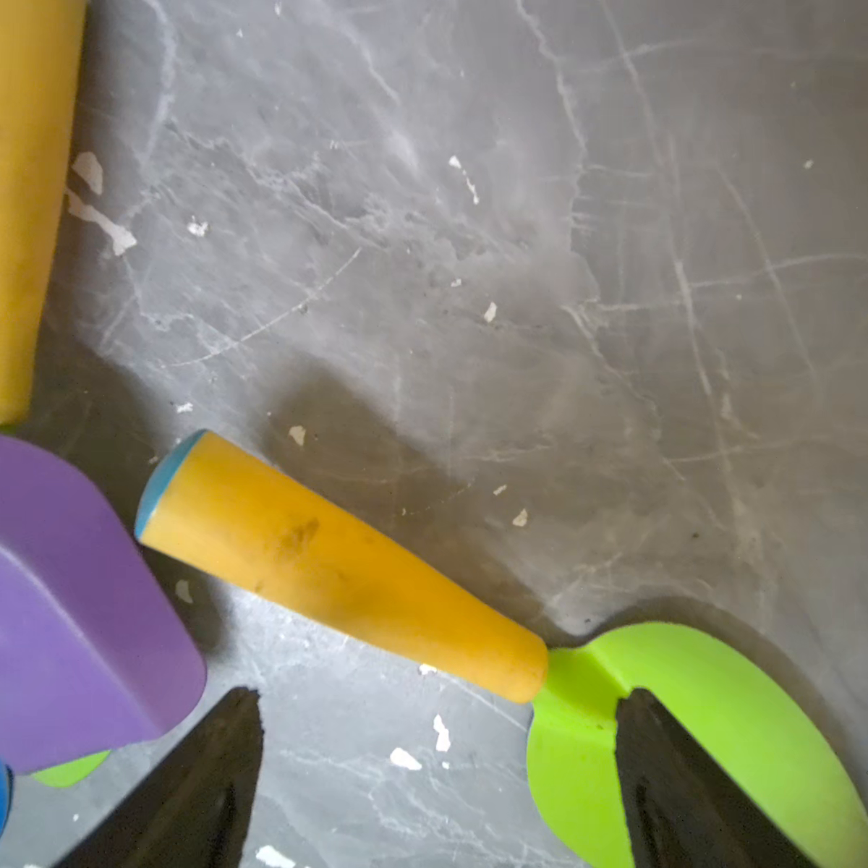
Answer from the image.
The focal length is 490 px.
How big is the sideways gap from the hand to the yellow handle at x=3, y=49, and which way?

88 mm left, approximately.

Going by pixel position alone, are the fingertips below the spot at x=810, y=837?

No.

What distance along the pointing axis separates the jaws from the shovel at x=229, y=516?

Close to 21 mm.

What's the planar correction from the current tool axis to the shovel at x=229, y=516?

42 mm left and 28 mm up.

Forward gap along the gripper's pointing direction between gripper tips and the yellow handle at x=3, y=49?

Estimated 58 mm.

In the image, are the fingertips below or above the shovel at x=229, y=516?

In the image, the fingertips are below the shovel at x=229, y=516.

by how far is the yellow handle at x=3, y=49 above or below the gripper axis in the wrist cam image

109 mm up.

